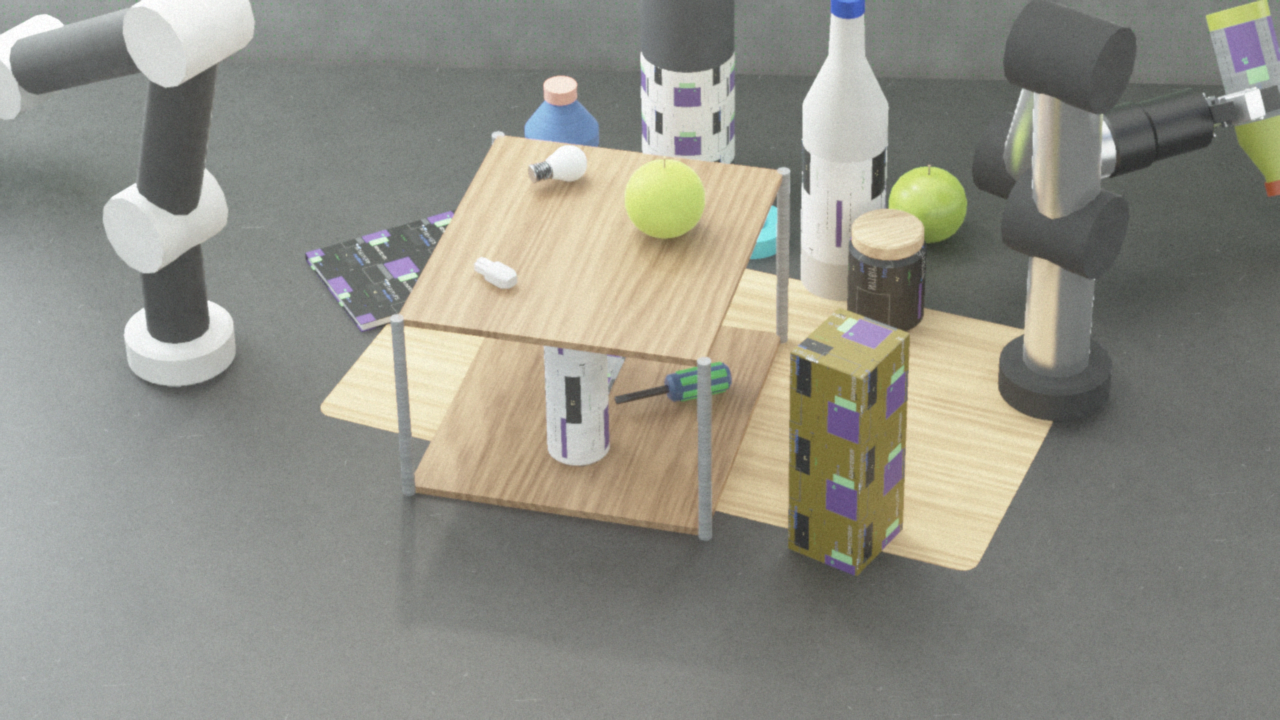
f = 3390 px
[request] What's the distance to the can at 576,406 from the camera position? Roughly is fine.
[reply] It's roughly 2.9 m from the lens.
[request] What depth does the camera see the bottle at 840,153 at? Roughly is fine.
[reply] Maybe 3.0 m.
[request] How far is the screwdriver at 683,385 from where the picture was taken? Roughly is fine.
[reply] 3.0 m or so.
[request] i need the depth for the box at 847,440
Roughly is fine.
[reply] Estimated at 2.7 m.
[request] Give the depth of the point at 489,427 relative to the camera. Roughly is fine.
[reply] 3.0 m or so.
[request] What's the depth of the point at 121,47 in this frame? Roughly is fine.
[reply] Looks like 2.9 m.
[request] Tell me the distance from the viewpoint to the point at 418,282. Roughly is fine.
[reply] It's roughly 2.8 m from the lens.
